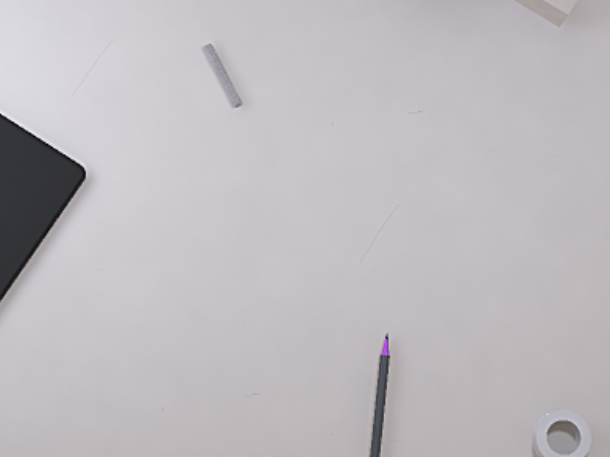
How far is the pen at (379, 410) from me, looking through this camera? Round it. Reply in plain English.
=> The depth is 1.3 metres.
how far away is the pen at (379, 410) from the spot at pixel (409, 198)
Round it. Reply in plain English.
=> I'd say 0.2 metres.
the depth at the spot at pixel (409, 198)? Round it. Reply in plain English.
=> 1.4 metres, roughly.
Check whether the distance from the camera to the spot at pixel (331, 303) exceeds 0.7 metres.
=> yes
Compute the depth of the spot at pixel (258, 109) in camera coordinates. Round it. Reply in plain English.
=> 1.4 metres, roughly.
